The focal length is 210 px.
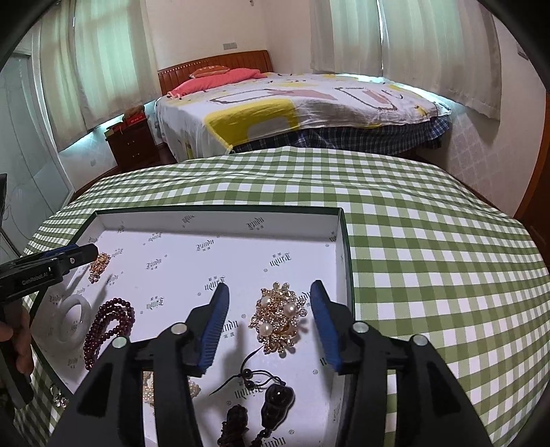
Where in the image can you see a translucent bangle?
(74, 318)

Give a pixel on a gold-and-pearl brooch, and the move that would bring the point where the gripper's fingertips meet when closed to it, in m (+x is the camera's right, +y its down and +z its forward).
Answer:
(280, 316), offset (0.007, 0.015, 0.000)

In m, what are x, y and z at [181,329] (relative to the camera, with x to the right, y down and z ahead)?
(-0.035, 0.037, 0.074)

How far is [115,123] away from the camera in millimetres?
1537

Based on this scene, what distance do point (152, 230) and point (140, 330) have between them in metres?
0.13

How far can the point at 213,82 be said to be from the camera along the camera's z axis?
4.884 ft

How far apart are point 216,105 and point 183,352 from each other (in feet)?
1.88

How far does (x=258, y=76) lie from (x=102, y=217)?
6.824 ft

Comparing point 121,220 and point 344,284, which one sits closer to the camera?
point 344,284

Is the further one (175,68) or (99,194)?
(175,68)

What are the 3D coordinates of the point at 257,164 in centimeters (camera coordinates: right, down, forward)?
(-1.9, -12.5, 35.1)

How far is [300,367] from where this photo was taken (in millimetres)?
115

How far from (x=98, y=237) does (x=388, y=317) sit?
1.194ft

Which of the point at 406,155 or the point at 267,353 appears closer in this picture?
the point at 267,353

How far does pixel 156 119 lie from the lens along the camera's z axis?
1.72m

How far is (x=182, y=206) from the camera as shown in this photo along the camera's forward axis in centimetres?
19.7

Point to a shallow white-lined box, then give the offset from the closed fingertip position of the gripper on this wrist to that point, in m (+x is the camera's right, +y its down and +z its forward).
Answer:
[220,215], offset (-0.046, -0.056, 0.065)

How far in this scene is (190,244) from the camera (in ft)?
0.67

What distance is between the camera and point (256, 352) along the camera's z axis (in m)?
0.13

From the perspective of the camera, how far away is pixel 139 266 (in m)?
0.19

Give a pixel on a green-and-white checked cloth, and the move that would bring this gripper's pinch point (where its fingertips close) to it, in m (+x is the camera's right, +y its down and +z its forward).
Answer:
(430, 258), offset (0.154, -0.015, 0.029)
